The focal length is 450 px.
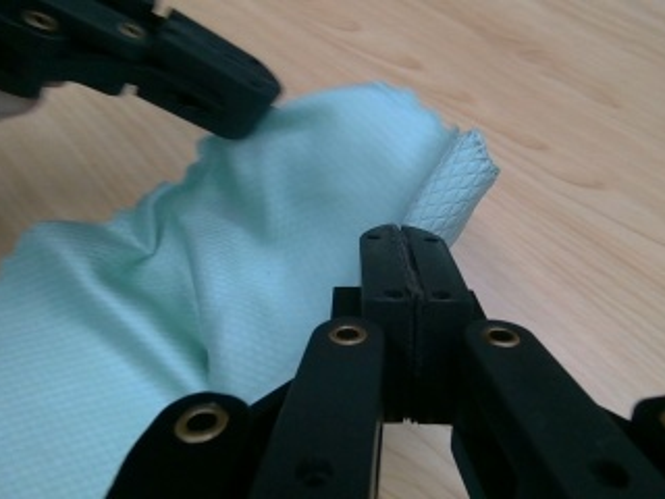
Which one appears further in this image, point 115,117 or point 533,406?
point 115,117

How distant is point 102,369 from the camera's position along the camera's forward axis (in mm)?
173

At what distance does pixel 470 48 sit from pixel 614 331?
181 mm

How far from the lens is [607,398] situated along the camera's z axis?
163 millimetres

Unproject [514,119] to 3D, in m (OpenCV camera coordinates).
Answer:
(0.098, -0.070, 0.236)

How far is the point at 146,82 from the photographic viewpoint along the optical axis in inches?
5.23

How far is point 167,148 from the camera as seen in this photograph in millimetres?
228

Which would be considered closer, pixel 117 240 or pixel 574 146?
pixel 117 240

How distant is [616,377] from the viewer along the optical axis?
0.17 metres

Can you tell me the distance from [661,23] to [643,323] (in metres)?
0.22

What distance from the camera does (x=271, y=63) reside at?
0.26 meters

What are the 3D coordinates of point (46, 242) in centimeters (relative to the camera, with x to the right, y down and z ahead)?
(-11.9, -0.3, 19.5)

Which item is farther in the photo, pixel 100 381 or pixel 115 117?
pixel 115 117

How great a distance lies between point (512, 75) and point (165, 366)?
0.23 m

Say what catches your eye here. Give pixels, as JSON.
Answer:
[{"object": "cloth", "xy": [264, 250]}]

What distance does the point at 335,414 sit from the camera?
0.06 metres

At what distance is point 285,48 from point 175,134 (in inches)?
3.37

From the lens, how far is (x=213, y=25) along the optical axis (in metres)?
0.28
